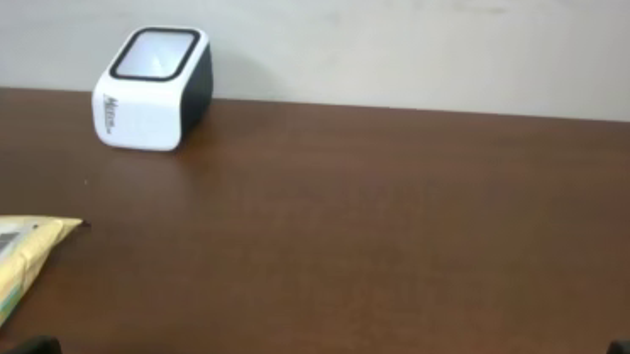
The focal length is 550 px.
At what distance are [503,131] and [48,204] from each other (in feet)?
1.446

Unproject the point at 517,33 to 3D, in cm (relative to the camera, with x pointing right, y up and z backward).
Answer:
(21.2, 15.0, -56.3)

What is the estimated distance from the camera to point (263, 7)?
595 millimetres

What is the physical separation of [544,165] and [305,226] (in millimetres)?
242

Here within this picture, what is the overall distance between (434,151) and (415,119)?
0.075 metres

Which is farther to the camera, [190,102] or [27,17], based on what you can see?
[27,17]

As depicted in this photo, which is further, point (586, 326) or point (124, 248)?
point (124, 248)

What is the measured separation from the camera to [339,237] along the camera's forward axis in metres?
0.416

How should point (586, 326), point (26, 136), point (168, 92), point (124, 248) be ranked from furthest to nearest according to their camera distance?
point (26, 136)
point (168, 92)
point (124, 248)
point (586, 326)

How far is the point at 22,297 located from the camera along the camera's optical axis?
365 millimetres

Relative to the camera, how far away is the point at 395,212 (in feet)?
1.460

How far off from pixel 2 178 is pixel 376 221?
0.337 metres

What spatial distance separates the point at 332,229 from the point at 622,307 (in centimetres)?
20.4

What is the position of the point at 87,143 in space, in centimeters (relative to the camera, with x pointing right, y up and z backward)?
(-22.8, 3.4, -55.7)

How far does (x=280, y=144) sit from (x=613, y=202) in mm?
306

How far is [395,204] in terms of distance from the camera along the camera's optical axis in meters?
0.455

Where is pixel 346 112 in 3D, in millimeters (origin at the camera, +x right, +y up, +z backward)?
(36, 72, -615)

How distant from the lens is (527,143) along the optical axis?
1.801ft

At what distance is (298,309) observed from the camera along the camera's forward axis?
0.352m

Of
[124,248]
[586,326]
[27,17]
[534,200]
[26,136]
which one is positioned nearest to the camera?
[586,326]

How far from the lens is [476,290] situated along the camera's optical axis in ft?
1.193

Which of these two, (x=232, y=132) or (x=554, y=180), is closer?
(x=554, y=180)

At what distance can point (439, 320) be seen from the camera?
341 mm
